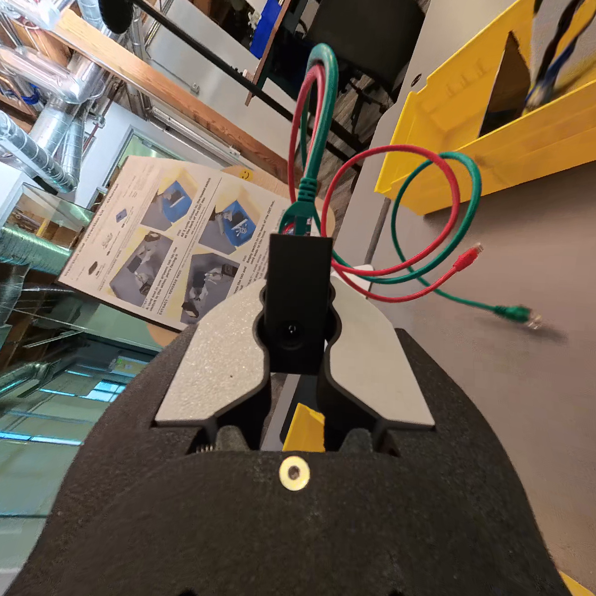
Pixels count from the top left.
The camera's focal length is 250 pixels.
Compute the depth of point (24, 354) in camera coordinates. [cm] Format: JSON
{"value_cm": 449.0}
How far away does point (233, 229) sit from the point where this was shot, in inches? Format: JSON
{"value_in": 17.2}
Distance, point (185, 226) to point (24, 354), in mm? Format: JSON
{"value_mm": 6328}
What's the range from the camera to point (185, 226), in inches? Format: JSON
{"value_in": 17.0}
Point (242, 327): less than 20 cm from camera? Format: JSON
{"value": true}
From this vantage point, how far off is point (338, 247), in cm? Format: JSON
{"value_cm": 67.9}
